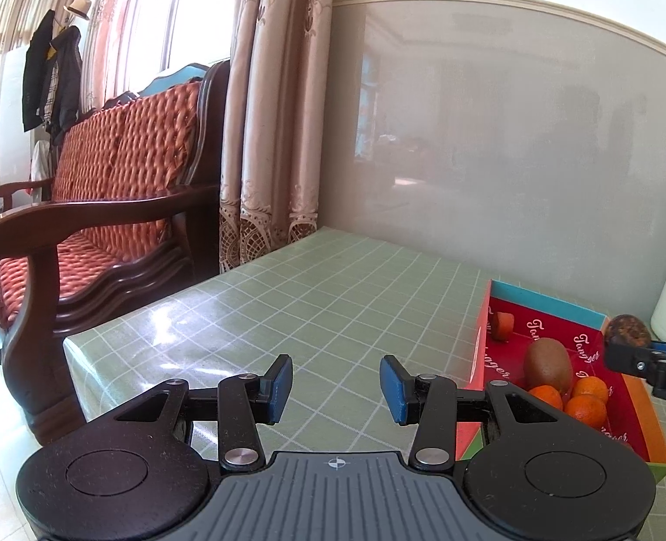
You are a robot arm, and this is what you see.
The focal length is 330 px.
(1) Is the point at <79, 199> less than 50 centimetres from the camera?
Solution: No
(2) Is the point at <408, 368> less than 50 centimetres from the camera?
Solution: Yes
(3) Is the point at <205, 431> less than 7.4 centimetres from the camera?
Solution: No
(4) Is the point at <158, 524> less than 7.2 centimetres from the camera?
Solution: Yes
